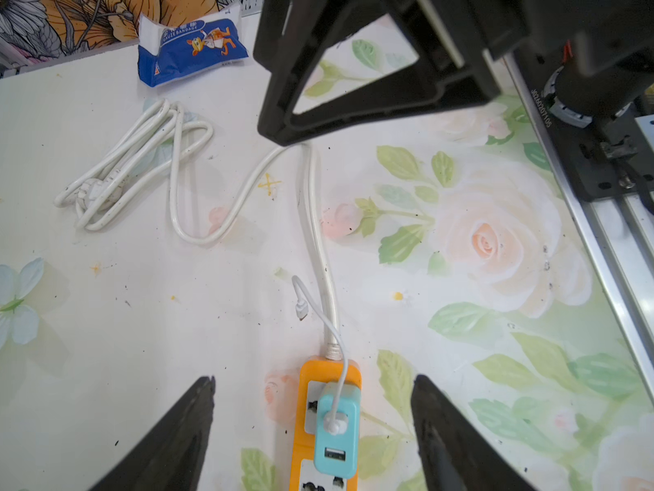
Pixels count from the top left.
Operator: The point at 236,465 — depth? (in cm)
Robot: Around 23.9 cm.
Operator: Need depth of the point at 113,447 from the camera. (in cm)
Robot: Around 25.2 cm.
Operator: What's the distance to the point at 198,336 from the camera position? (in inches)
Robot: Around 10.7 in.
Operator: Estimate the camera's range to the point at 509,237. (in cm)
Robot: Around 26.8 cm.
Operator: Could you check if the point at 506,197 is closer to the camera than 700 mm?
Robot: Yes.
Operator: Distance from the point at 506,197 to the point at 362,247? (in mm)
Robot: Around 149 mm.
